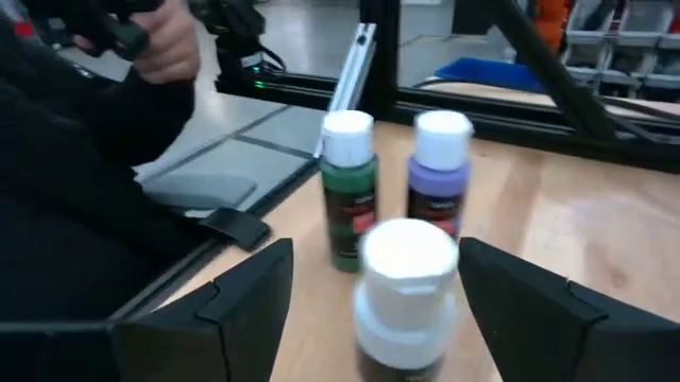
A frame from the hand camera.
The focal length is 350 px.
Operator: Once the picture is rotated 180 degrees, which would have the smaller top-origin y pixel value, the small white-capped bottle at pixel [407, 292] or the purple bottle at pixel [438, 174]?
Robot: The small white-capped bottle.
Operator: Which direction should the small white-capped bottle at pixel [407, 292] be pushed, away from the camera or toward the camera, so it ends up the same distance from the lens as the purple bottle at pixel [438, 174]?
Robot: Away from the camera.
